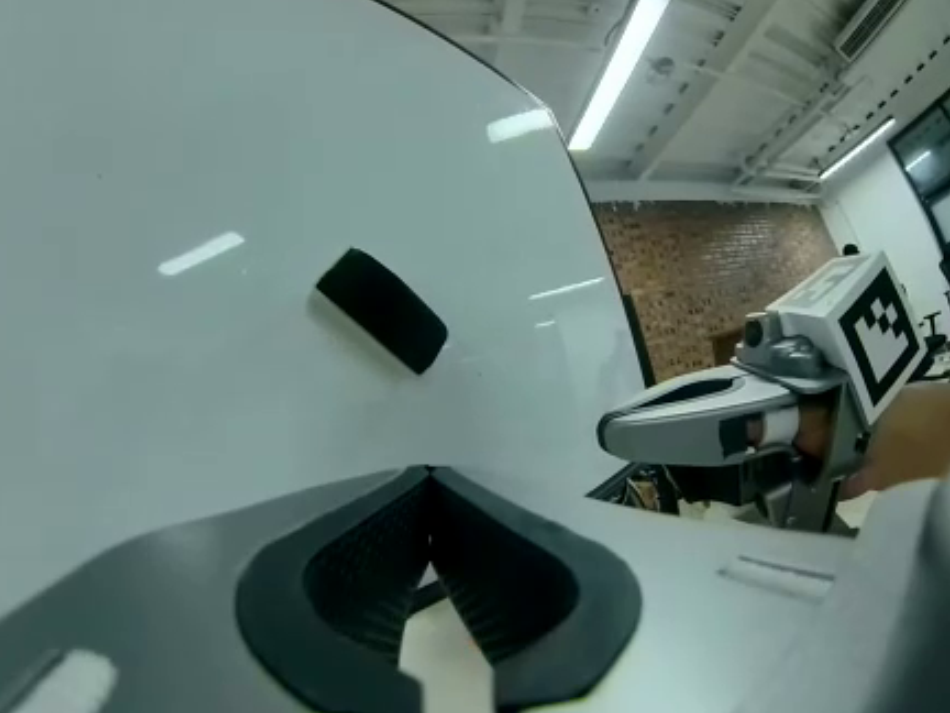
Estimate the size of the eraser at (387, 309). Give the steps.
Real size ≈ 12.1 cm
Edge pixels: (335, 264), (438, 353)
Size in pixels = √((438 - 335)² + (353 - 264)²) = 136 px
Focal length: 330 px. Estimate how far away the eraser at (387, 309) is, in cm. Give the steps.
Depth = focal length × real size / size in pixels = 330 × 12.1 / 136 = 29.4 cm
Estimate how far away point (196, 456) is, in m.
0.180
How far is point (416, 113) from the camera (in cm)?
45.2
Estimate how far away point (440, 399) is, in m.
0.309
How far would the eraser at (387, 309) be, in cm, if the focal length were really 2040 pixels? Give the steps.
Depth = focal length × real size / size in pixels = 2040 × 12.1 / 136 = 181.5 cm
